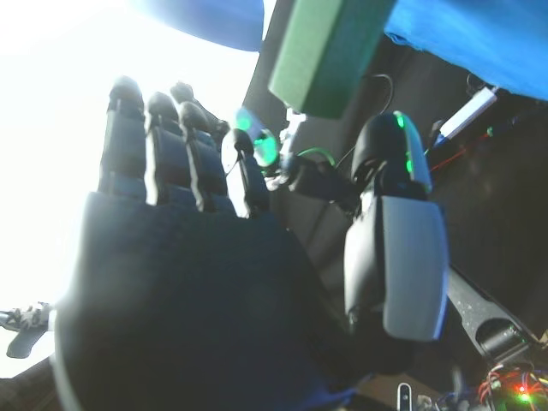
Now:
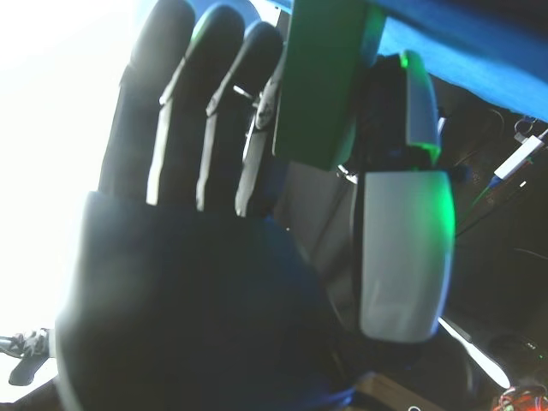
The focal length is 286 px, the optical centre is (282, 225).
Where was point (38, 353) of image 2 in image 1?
[36, 325]
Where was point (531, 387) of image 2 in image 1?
[519, 364]
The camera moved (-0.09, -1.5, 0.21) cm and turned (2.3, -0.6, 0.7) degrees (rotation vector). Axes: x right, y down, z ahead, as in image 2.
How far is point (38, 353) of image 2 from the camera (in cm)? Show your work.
Match in image 1: (36, 325)
Lens distortion: too large to triangulate
Depth ≈ 34.0 cm
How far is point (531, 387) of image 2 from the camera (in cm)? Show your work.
Match in image 1: (519, 364)
Lens distortion: too large to triangulate
Depth ≈ 35.9 cm
